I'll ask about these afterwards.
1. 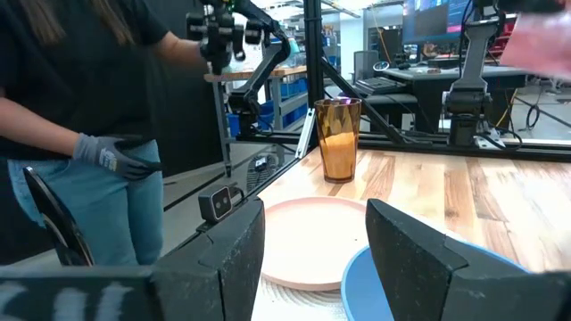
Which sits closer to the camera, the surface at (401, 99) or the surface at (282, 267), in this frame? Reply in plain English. From the camera's viewpoint, the closer of the surface at (401, 99) and the surface at (282, 267) is the surface at (282, 267).
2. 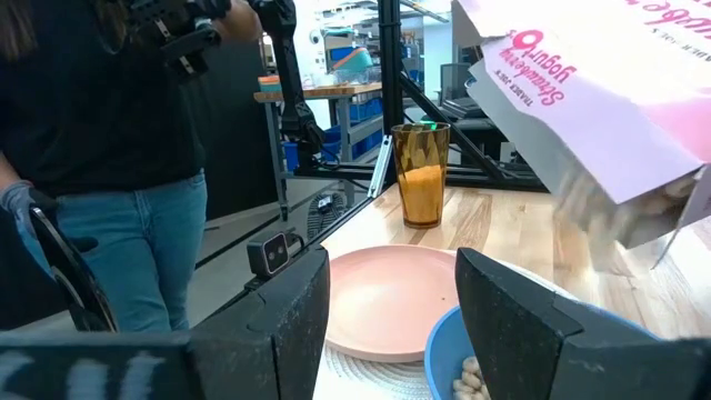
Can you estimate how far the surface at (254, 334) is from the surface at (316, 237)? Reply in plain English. The direct distance between the surface at (316, 237) and the surface at (254, 334) works out to 54.5 cm.
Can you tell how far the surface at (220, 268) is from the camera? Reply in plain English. The estimated depth of the surface at (220, 268) from the camera is 252.5 cm.
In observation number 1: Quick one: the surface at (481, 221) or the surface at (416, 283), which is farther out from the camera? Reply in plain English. Between the surface at (416, 283) and the surface at (481, 221), the object deeper in the scene is the surface at (481, 221).
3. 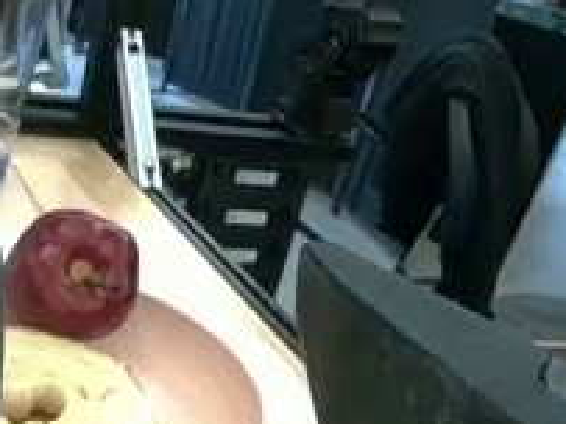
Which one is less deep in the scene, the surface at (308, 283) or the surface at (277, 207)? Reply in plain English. Of the surface at (308, 283) and the surface at (277, 207), the shallower in depth is the surface at (308, 283).
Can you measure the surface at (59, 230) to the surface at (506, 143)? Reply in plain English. Taking depth into account, the surface at (59, 230) and the surface at (506, 143) are 104.0 cm apart.
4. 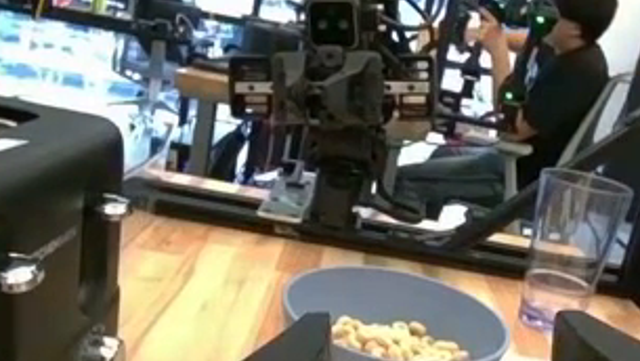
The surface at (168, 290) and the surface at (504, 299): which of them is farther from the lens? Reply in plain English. When the surface at (168, 290) and the surface at (504, 299) are compared by camera distance, the farther is the surface at (504, 299).
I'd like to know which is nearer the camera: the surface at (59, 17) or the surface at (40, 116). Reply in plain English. Looking at the surface at (59, 17) and the surface at (40, 116), what sits nearer the lens is the surface at (40, 116).
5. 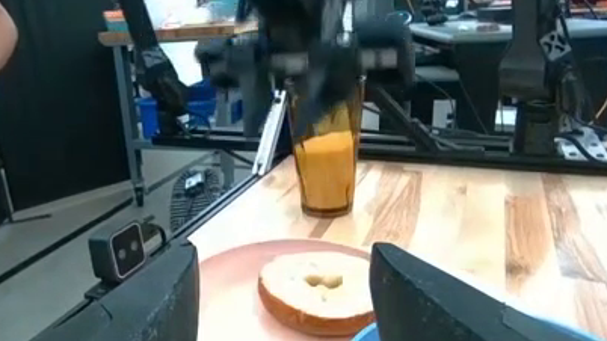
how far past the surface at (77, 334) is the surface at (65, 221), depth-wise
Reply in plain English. Measured from the camera, the surface at (65, 221) sits behind the surface at (77, 334) by 289.6 cm.
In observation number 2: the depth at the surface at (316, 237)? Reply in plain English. The camera is separated from the surface at (316, 237) by 60.0 cm.
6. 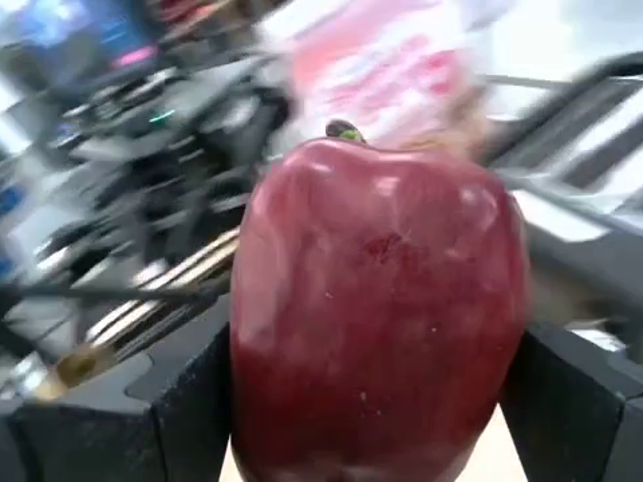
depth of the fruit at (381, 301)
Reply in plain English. The fruit at (381, 301) is at a depth of 7.3 cm.
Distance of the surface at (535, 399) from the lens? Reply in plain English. The distance from the camera to the surface at (535, 399) comes out to 8.0 cm.
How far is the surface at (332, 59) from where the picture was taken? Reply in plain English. From the lens, the surface at (332, 59) is about 46.4 cm away.
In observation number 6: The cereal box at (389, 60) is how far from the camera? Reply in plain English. The distance from the camera to the cereal box at (389, 60) is 47.7 cm.
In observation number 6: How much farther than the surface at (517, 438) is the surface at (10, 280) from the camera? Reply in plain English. Behind the surface at (517, 438), at a greater camera distance, sits the surface at (10, 280), by 48.4 cm.
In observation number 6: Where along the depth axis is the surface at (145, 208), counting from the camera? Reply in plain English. The surface at (145, 208) appears at a camera distance of 45.8 cm.
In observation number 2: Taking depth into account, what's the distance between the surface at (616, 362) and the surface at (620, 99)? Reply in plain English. The straight-line distance between the surface at (616, 362) and the surface at (620, 99) is 18.7 cm.
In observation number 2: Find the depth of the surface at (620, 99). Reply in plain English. The distance between the lens and the surface at (620, 99) is 18.5 cm.
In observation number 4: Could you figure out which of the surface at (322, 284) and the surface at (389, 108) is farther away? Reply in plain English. Looking at the surface at (322, 284) and the surface at (389, 108), the one further back is the surface at (389, 108).
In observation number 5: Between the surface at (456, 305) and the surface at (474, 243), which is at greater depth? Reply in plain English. Of the two, the surface at (456, 305) and the surface at (474, 243), the farther is the surface at (474, 243).
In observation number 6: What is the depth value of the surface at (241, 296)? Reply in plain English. From where the picture was taken, the surface at (241, 296) is about 8.1 cm away.
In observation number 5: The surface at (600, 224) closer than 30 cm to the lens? No
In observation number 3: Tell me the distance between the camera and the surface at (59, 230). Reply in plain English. The z-distance from the camera to the surface at (59, 230) is 42.6 cm.
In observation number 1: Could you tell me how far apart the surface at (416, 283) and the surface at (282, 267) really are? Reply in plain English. The distance separating the surface at (416, 283) and the surface at (282, 267) is roughly 31.2 cm.
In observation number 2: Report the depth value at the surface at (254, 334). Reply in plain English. The camera sees the surface at (254, 334) at a depth of 5.9 cm.
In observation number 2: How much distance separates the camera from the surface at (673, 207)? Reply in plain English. Seen from the camera, the surface at (673, 207) lies at a depth of 17.5 cm.
